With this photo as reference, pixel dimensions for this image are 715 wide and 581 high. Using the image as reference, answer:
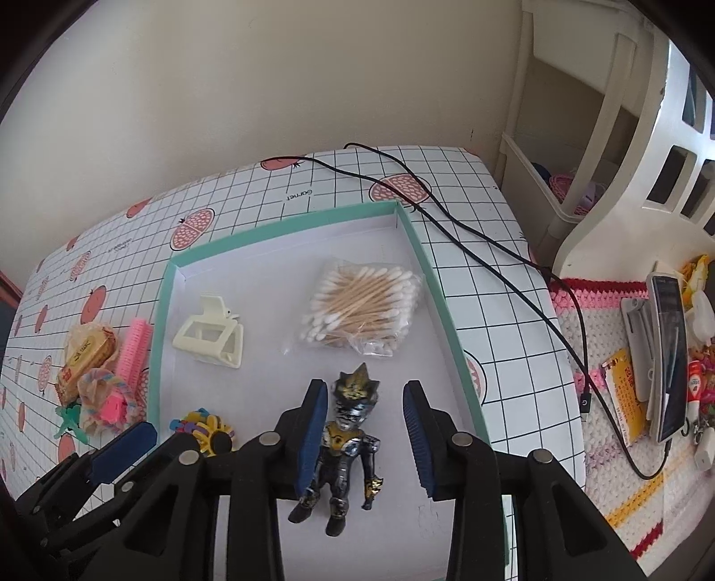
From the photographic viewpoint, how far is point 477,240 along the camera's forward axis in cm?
23.9

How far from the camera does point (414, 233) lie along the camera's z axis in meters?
0.21

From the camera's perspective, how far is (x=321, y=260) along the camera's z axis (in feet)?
0.77

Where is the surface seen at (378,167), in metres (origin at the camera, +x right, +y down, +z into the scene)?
(0.019, -0.183, 0.304)

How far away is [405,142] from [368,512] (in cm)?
48.1

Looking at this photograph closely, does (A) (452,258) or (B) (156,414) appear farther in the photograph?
(A) (452,258)

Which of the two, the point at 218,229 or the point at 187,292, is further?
the point at 218,229

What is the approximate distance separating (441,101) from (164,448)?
1.638 ft

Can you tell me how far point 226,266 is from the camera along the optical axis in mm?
242

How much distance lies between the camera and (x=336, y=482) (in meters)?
0.13

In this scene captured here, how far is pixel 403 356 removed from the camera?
19.1 cm

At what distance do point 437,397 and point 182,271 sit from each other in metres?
0.26

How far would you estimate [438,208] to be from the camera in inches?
10.32

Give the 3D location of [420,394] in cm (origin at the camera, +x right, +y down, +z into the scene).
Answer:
(2.3, 3.1, 10.3)

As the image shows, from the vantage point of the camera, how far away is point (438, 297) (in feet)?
0.60

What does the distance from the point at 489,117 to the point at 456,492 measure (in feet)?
1.61

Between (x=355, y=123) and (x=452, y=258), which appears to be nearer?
(x=452, y=258)
